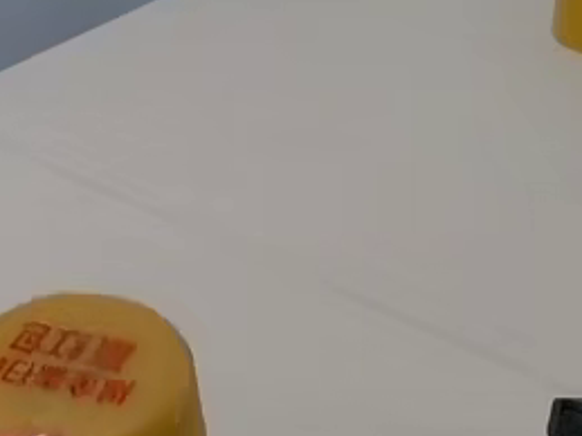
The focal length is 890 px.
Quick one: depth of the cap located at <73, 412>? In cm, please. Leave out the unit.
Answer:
8.6
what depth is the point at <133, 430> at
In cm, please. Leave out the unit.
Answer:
8.5
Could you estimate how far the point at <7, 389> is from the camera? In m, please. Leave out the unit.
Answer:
0.089
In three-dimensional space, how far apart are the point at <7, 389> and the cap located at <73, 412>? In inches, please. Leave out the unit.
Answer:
0.3
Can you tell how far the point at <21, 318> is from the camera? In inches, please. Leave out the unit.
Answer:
3.9
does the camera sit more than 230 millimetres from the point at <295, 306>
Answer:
Yes.
